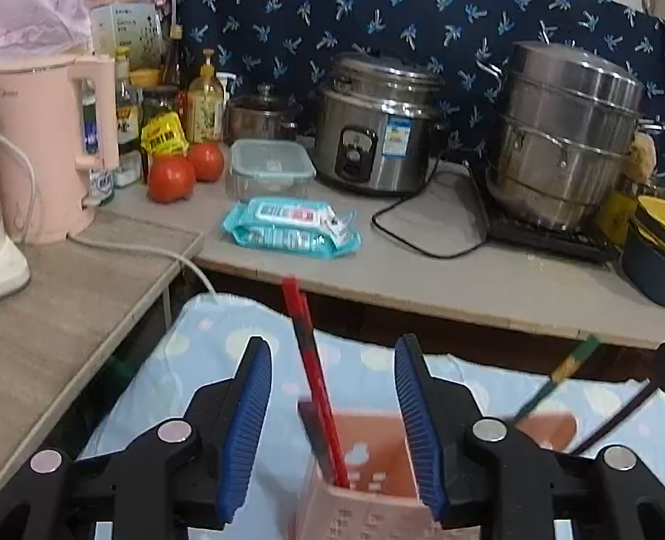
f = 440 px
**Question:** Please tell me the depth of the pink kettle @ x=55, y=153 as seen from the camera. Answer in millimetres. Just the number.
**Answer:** 478

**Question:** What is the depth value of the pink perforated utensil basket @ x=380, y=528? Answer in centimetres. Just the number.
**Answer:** 23.4

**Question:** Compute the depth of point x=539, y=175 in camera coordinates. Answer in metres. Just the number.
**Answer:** 0.702

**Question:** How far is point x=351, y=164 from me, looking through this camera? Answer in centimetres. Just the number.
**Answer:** 81.8

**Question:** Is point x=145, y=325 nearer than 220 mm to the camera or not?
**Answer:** no

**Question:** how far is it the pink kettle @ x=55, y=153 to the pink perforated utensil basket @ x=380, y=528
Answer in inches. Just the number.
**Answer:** 21.6

